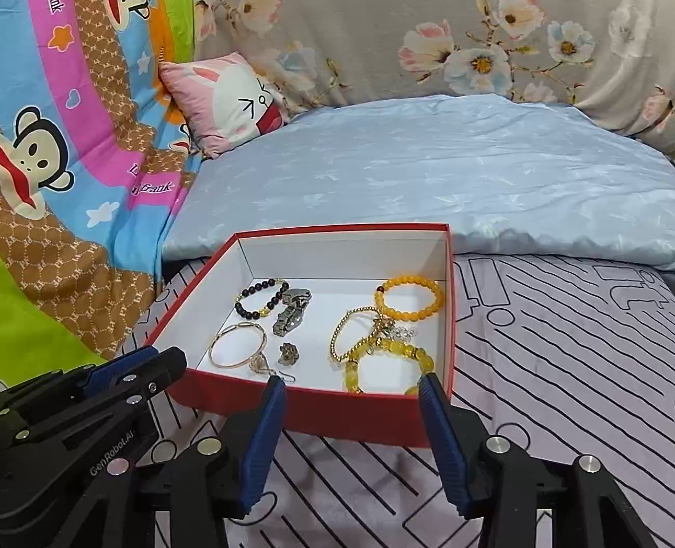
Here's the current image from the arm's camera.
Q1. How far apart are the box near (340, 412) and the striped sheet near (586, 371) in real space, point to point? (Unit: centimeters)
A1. The real-world distance between the box near (340, 412) and the striped sheet near (586, 371) is approximately 20.0 cm.

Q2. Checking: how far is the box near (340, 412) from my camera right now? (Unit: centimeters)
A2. The camera is separated from the box near (340, 412) by 17.4 cm.

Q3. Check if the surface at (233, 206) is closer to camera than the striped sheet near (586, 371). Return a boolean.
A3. false

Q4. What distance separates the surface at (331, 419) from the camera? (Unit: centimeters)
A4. The camera is separated from the surface at (331, 419) by 18.3 cm.

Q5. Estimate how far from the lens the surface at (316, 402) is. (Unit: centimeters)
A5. The surface at (316, 402) sits 17.2 cm from the camera.

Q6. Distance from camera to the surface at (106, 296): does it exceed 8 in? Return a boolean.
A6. true

